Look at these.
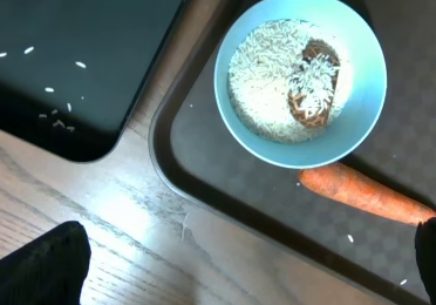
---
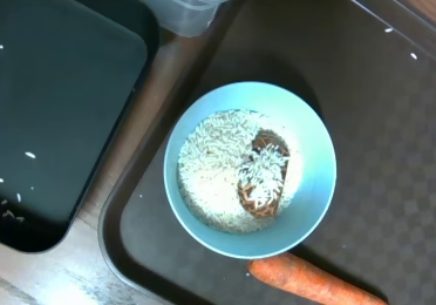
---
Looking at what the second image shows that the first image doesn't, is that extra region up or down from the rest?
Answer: up
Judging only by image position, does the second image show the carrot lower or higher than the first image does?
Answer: lower
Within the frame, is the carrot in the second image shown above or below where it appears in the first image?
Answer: below
